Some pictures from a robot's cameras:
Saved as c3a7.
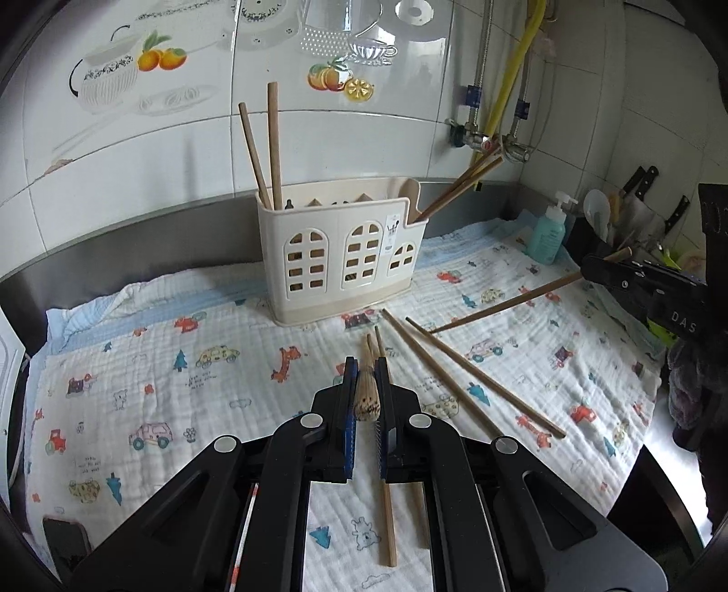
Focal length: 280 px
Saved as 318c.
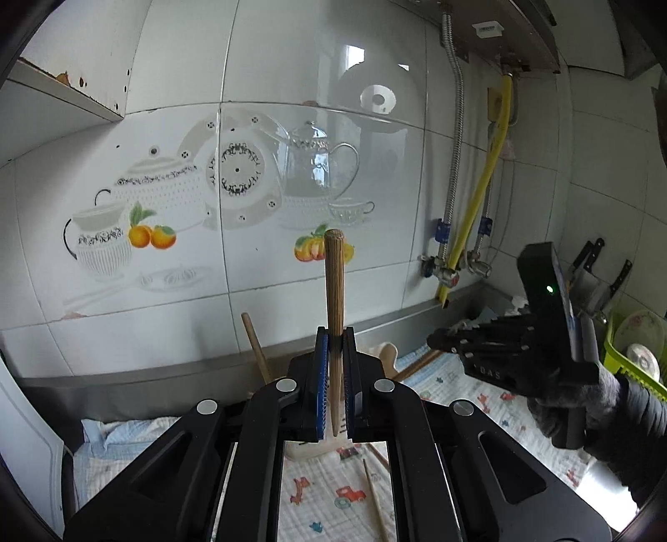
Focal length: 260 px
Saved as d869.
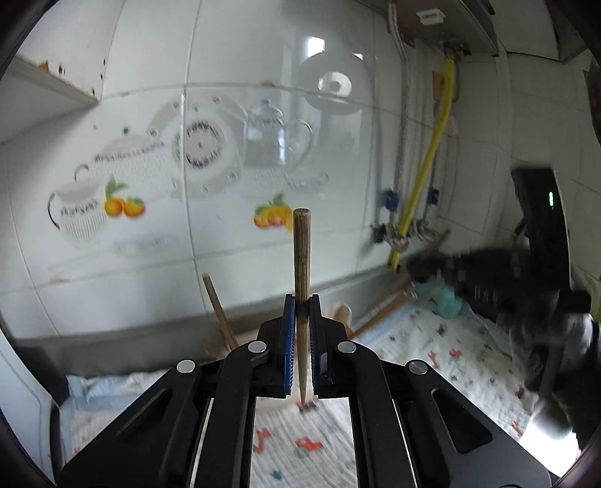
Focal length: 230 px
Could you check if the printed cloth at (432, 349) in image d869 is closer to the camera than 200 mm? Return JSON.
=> {"estimate": false}
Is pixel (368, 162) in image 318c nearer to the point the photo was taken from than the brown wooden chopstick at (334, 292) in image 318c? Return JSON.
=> {"estimate": false}
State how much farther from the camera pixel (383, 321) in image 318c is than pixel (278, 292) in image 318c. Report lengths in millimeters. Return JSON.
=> {"estimate_mm": 112}
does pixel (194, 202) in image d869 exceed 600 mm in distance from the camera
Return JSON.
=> {"estimate": false}
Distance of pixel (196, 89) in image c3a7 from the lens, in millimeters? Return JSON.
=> {"estimate_mm": 220}
